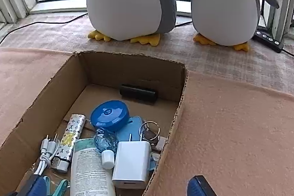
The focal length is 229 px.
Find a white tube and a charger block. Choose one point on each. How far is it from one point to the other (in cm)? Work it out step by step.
White tube: at (93, 193), depth: about 21.6 cm
Charger block: at (131, 166), depth: about 22.7 cm
Offset in the image plane: about 4.7 cm
Depth offset = 22.7 - 21.6 = 1.1 cm
Distance = sqrt(offset in the image plane^2 + depth offset^2) = sqrt(4.7^2 + 1.1^2) = 4.8 cm
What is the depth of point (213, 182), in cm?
23.3
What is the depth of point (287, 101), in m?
0.27
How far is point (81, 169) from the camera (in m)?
0.24
